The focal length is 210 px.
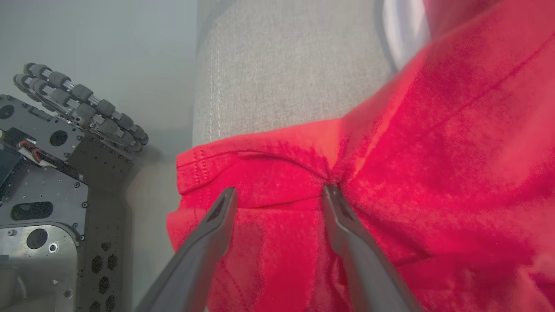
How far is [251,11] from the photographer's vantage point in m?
0.16

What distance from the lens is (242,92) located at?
147mm

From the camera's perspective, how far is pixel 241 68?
0.505 ft

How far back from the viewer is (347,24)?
0.15 meters

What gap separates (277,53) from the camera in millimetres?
152

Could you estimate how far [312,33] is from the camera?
152mm

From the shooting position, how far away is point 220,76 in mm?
155

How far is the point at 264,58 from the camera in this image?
153 millimetres

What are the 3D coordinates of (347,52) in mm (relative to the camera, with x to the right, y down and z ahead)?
(49, -83, 144)

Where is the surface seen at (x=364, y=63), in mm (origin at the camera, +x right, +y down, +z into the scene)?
(58, -73, 140)

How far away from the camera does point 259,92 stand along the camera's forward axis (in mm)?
144
